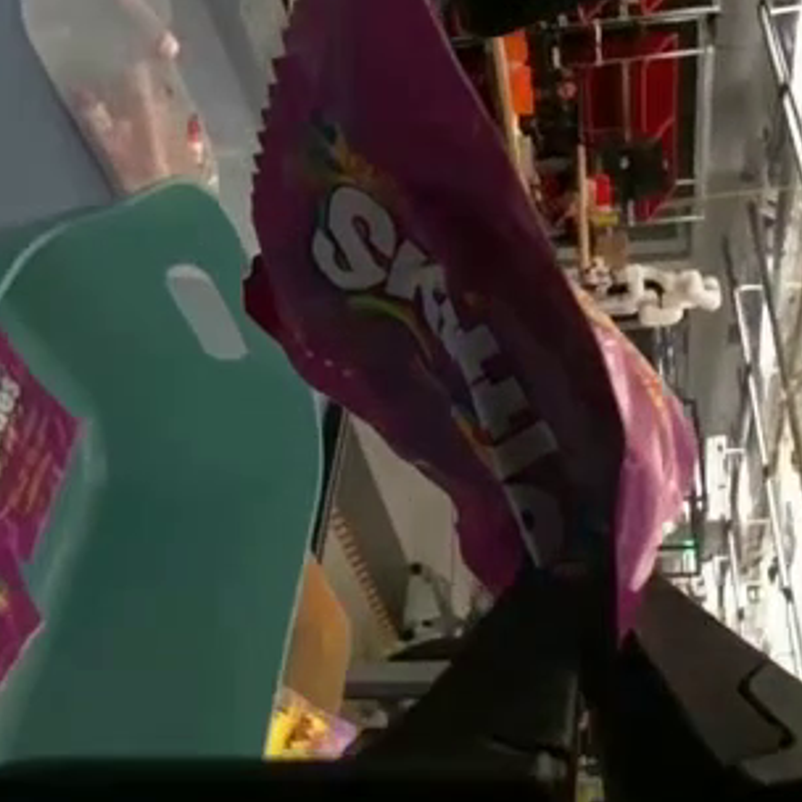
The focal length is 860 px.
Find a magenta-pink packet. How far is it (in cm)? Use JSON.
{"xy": [22, 423], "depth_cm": 37.9}
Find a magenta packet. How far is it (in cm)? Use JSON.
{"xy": [407, 294], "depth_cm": 10.0}
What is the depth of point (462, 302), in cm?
9.6
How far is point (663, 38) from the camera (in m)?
4.637
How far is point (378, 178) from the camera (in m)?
0.094
